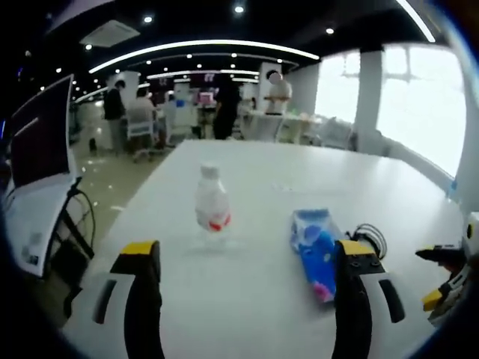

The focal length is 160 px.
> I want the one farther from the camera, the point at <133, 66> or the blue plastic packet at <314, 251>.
point at <133, 66>
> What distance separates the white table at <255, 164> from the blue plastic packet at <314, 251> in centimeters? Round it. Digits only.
47
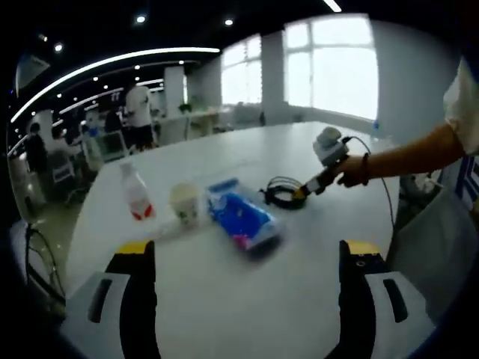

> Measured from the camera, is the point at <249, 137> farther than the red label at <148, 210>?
Yep
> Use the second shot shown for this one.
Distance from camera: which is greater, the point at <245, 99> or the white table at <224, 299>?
point at <245, 99>
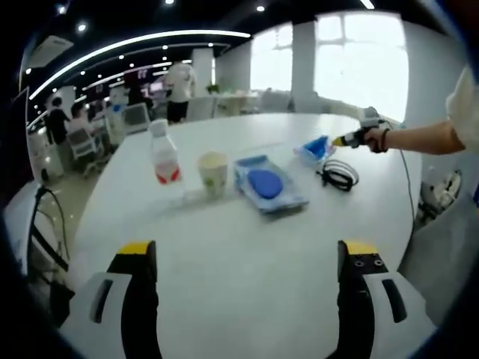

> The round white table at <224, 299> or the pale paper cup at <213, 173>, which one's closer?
round white table
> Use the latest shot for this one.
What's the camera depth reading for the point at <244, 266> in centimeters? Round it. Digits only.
20
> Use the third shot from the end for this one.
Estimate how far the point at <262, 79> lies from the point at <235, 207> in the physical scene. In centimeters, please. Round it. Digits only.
560
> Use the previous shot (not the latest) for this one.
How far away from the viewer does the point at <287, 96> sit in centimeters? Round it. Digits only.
266
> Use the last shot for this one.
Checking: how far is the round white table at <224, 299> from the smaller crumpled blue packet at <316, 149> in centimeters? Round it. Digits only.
46
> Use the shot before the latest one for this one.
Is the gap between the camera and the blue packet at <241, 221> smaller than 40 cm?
Yep
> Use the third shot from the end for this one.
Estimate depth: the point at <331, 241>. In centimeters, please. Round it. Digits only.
24
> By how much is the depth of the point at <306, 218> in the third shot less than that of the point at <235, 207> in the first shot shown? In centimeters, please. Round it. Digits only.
13
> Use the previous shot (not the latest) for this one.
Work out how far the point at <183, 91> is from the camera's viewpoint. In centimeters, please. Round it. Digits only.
494
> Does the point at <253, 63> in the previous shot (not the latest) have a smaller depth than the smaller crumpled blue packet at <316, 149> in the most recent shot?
Nope
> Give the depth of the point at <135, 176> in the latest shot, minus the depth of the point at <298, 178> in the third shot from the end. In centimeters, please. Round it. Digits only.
-19
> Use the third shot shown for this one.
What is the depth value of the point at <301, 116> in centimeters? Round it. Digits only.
123
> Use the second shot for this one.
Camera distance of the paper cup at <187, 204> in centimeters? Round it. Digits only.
29
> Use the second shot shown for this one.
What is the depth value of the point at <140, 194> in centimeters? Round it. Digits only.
23
